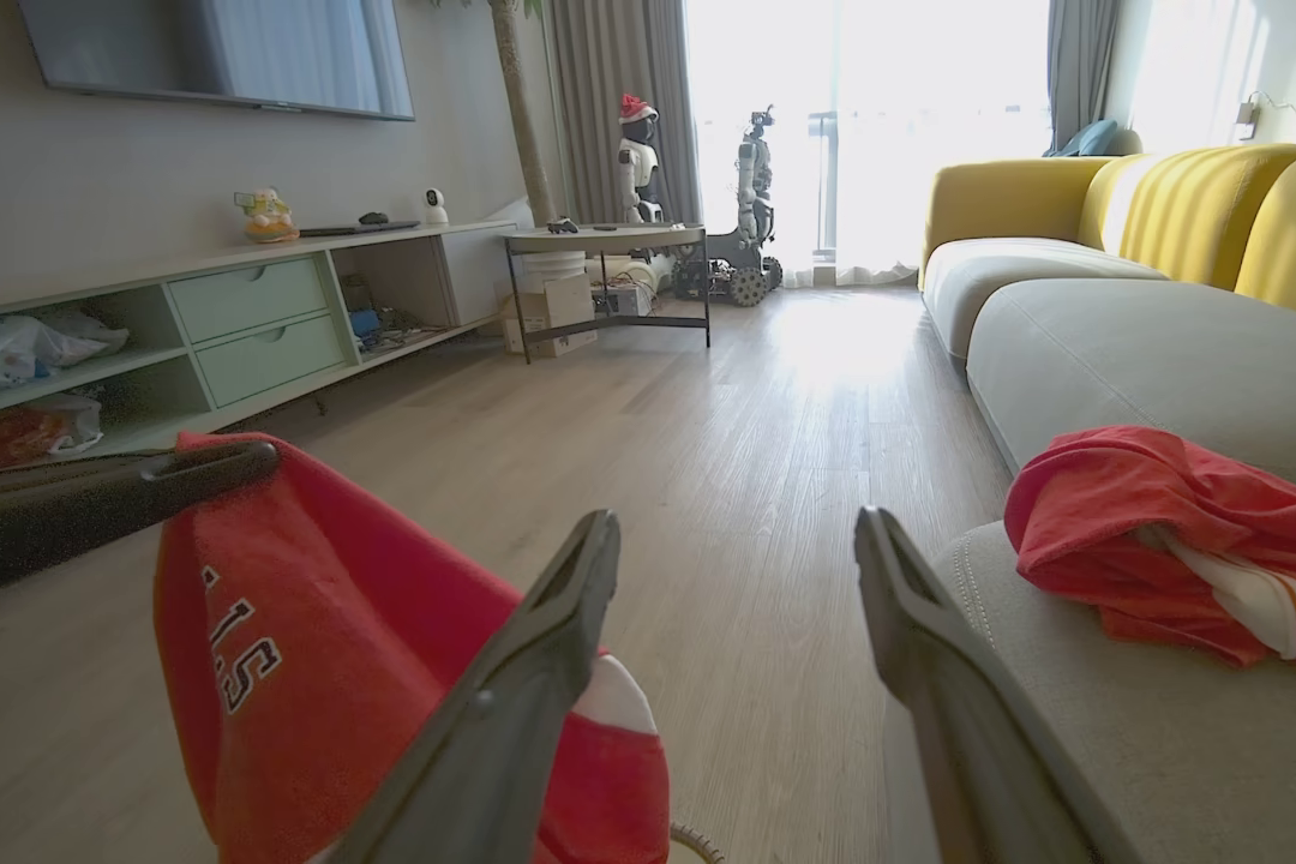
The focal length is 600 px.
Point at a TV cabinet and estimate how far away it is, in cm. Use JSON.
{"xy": [229, 323], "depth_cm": 146.6}
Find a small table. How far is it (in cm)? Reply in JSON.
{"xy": [607, 239], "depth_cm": 216.0}
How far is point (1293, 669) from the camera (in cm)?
29.2
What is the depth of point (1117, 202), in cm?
223.9
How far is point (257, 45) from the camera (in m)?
1.781
